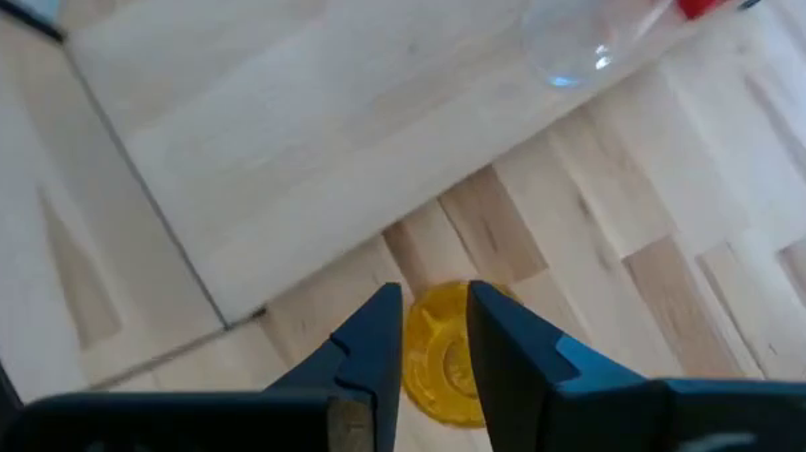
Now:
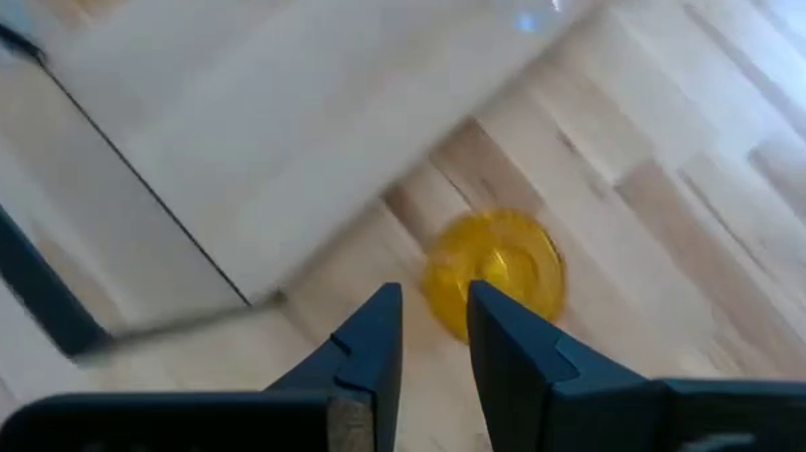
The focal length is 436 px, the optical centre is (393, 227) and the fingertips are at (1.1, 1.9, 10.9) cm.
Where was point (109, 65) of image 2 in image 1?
[122, 55]
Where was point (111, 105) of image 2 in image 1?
[119, 97]
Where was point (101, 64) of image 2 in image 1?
[115, 52]
